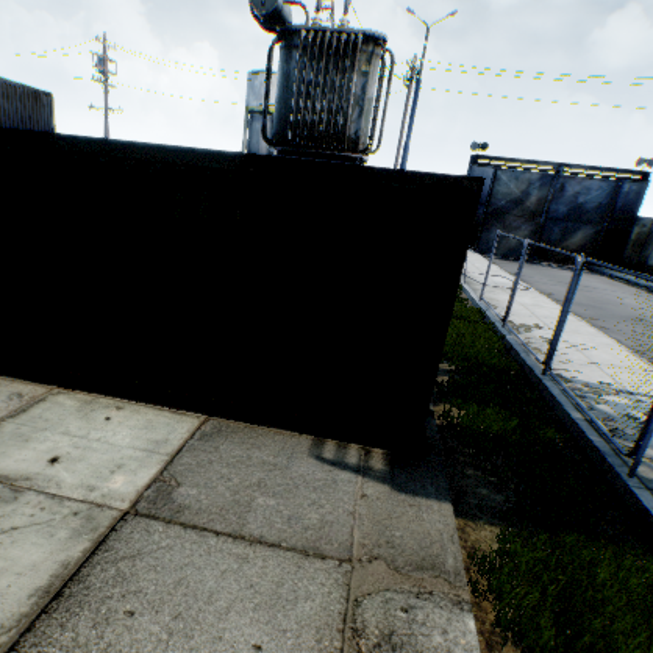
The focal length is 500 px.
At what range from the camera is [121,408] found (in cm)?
588

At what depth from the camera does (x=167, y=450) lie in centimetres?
508

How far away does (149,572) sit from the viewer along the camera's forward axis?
11.0 feet

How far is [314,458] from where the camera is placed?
541 cm

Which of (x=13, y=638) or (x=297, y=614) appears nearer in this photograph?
(x=13, y=638)

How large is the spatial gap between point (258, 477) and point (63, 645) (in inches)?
94.8

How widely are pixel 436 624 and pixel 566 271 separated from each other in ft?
110

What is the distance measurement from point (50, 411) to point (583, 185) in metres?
38.2

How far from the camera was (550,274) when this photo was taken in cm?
3053

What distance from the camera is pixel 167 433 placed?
5.45 meters

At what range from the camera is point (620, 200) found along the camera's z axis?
36505mm

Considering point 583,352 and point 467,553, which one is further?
point 583,352

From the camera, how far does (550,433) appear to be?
7327mm

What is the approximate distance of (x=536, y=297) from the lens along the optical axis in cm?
1951

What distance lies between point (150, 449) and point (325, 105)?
36.6ft

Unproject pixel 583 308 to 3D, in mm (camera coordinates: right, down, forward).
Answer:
(9294, -431, 19712)

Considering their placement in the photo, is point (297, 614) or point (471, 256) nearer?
point (297, 614)

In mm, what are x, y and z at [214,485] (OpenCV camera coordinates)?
(-1095, 1560, 4602)

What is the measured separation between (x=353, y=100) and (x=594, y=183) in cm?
2812

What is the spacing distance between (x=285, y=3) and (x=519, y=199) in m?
27.1

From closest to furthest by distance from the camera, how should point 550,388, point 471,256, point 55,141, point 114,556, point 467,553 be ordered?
point 114,556
point 467,553
point 55,141
point 550,388
point 471,256

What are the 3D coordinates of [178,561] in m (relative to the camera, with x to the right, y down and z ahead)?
(-1.14, 1.81, 3.53)

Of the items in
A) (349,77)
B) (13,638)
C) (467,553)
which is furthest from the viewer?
(349,77)
